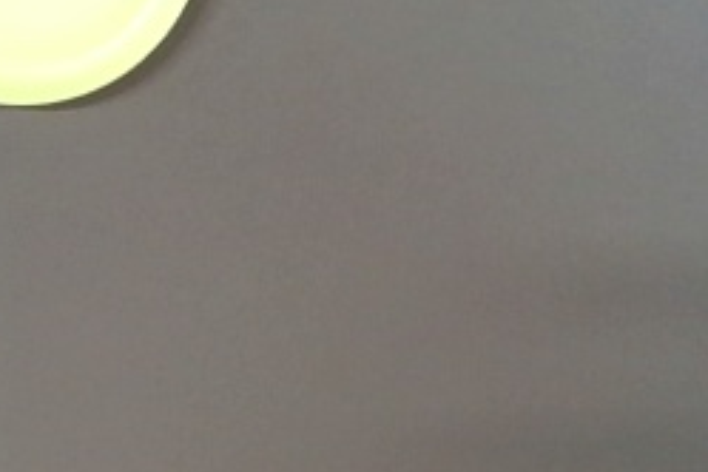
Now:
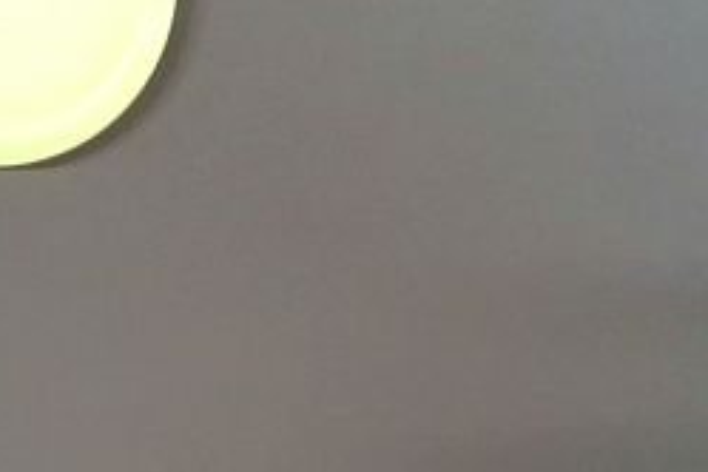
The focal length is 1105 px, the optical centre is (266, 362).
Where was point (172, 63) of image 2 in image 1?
[200, 4]
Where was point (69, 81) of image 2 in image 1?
[97, 19]
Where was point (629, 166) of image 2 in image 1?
[659, 117]
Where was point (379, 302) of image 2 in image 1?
[403, 251]
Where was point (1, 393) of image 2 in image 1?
[22, 336]
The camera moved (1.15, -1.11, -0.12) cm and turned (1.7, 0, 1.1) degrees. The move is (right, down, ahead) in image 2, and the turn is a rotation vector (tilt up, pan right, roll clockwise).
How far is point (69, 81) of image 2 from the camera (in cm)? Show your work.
Match in image 1: (97, 19)
Lens distortion: small
With the camera's turn undone = (97, 19) rotated by (-1.7, 0, -1.1) degrees = (92, 58)
Shift in x = 92 − 69 = 23 px
Pixels from centre = 92 − 266 = -174 px
Depth = (focal length × move right − pixels from centre × move ahead) / shift = (1105 × 1.15 − (-174) × (-0.12)) / 23 = (1270.75 − 20.88) / 23 = 1249.87 / 23 = 54.3 cm
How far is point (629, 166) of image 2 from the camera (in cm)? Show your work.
Match in image 1: (659, 117)
Lens distortion: small
With the camera's turn undone = (659, 117) rotated by (-1.7, 0, -1.1) degrees = (652, 144)
Shift in x = 652 − 629 = 23 px
Pixels from centre = 652 − 266 = 386 px
Depth = (focal length × move right − pixels from centre × move ahead) / shift = (1105 × 1.15 − 386 × (-0.12)) / 23 = (1270.75 − (-46.32)) / 23 = 1317.07 / 23 = 57.3 cm
